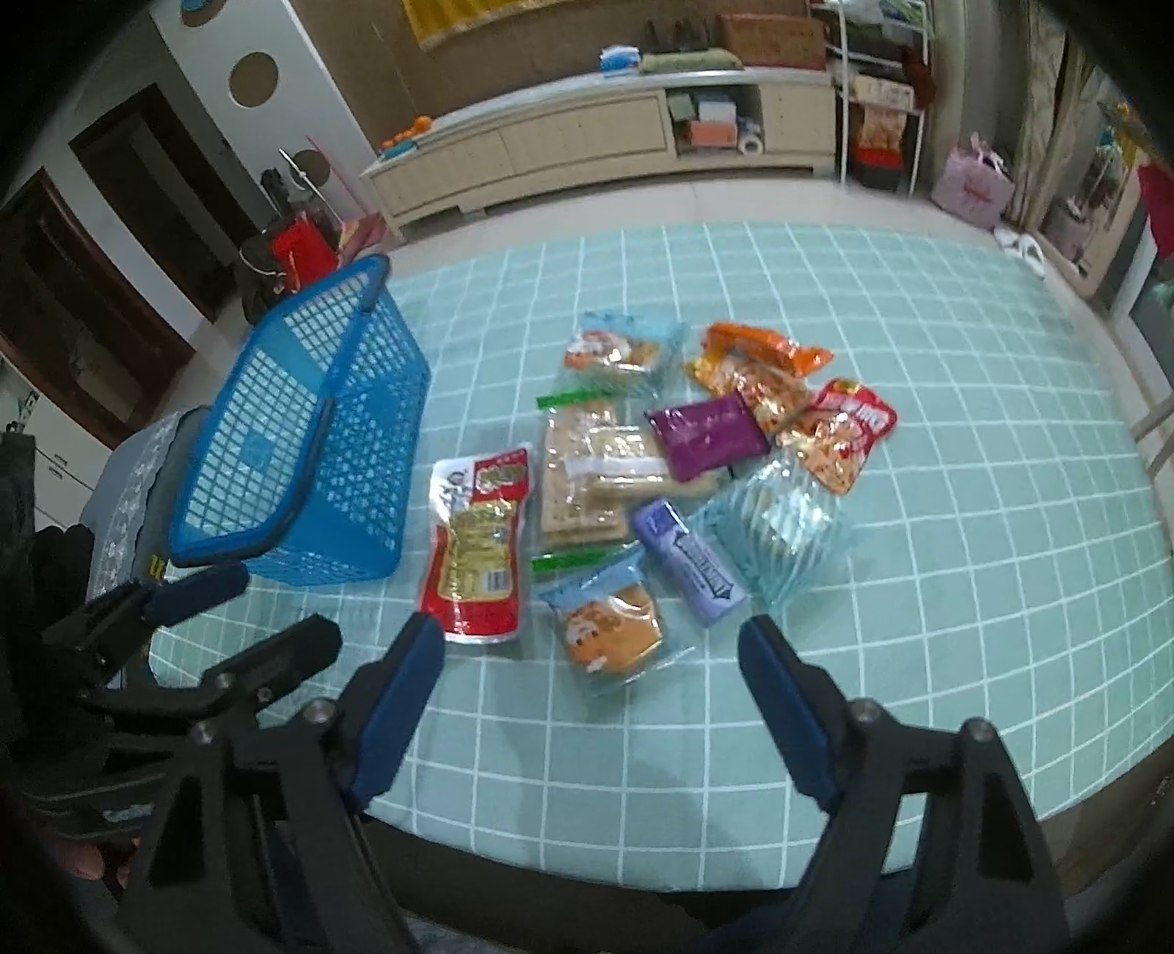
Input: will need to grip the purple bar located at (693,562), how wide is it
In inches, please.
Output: 1.3 in
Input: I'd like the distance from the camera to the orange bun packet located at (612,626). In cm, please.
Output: 24.1 cm
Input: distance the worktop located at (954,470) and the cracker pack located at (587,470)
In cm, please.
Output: 26.6 cm
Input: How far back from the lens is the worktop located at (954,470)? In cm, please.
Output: 24.1 cm
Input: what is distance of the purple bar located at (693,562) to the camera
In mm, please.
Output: 253 mm
